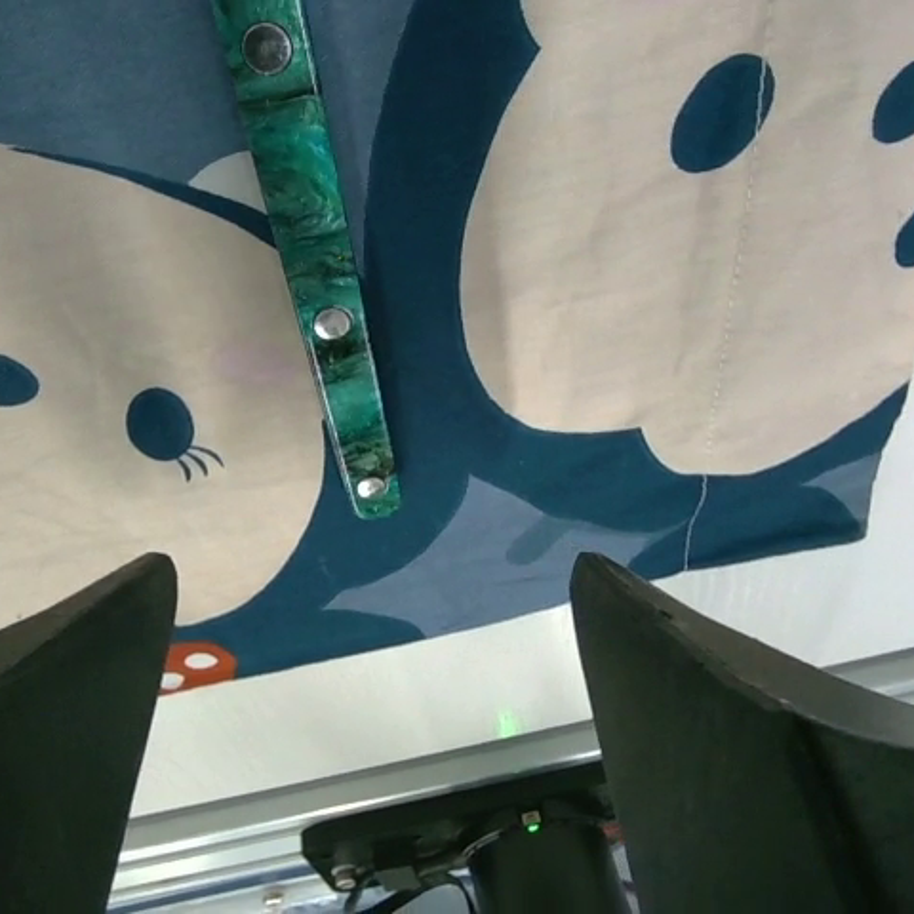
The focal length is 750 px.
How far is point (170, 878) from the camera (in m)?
0.344
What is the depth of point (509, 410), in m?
0.162
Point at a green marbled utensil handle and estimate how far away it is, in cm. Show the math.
Location: (320, 269)
Opposite edges: (283, 263), (351, 246)
Apparent size = √((351 - 283)² + (263 - 246)²) = 70 px
Actual size ≈ 1.2 cm
Distance from the camera = focal length × actual size / apparent size = 750 × 1.2 / 70 = 12.9 cm
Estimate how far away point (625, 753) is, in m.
0.117
